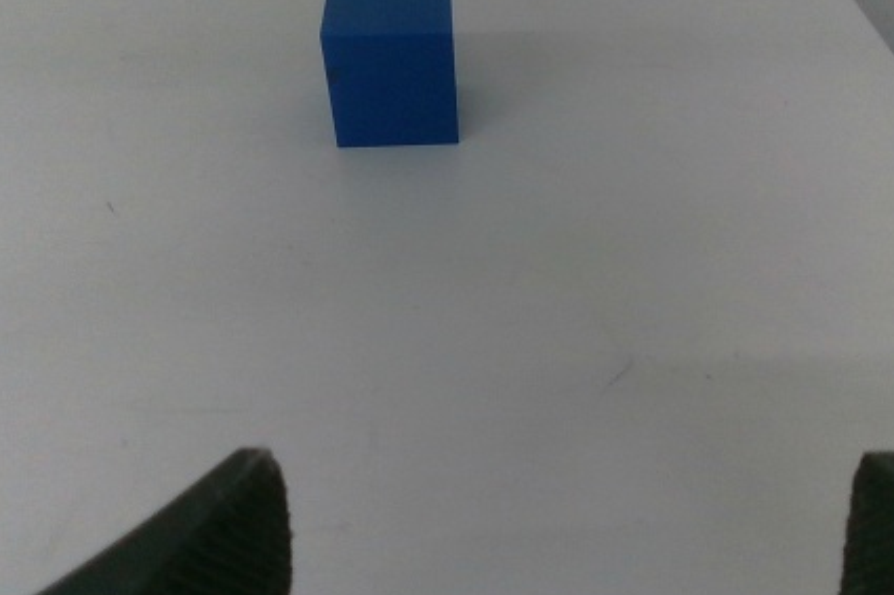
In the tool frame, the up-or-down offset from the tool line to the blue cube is 35 mm up.
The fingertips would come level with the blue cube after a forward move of 287 mm.
